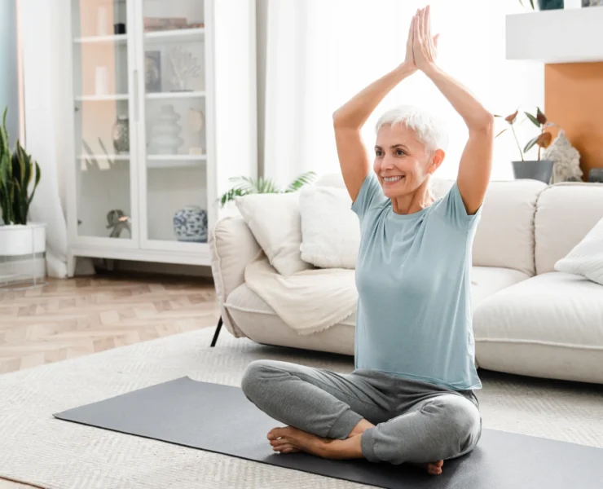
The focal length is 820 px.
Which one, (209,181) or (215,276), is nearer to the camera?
(215,276)

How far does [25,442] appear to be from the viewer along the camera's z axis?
2.15 metres

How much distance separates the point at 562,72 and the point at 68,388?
2700mm

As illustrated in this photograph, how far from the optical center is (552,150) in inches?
149

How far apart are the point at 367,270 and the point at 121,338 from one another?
75.6 inches

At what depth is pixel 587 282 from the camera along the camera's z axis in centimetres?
281

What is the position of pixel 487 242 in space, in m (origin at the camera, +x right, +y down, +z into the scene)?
(0.76, -0.01, 3.33)

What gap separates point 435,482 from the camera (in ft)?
5.95

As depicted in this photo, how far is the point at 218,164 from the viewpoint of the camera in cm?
488

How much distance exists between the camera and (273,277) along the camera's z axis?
3.19 metres

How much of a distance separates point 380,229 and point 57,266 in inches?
157

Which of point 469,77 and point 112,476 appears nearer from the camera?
point 112,476

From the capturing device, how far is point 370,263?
1960 mm

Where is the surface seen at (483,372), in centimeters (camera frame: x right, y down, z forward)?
(65, 46, 291)

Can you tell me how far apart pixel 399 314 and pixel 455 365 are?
0.19 meters

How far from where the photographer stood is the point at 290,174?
16.5 feet

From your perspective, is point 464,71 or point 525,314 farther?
point 464,71

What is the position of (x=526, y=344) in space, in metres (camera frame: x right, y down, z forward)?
(0.71, 0.32, 2.58)

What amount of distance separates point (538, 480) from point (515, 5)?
10.2 ft

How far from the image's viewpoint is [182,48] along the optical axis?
5.02 m

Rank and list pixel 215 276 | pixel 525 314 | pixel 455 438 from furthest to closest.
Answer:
pixel 215 276
pixel 525 314
pixel 455 438

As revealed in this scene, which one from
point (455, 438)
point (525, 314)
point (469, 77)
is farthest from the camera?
point (469, 77)

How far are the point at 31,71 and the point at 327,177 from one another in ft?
9.10
